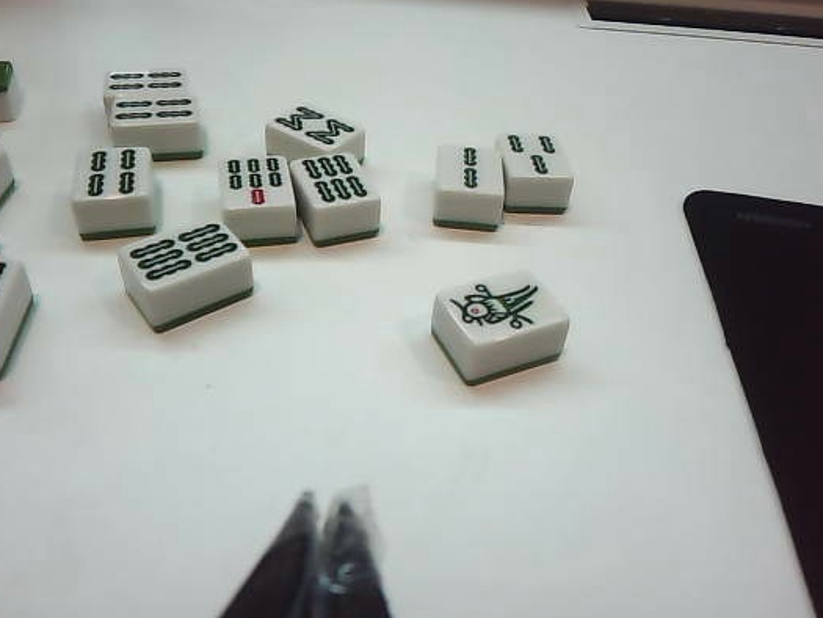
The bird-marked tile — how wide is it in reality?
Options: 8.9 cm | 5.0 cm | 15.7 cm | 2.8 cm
5.0 cm
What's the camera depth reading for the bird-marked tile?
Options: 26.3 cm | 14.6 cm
26.3 cm
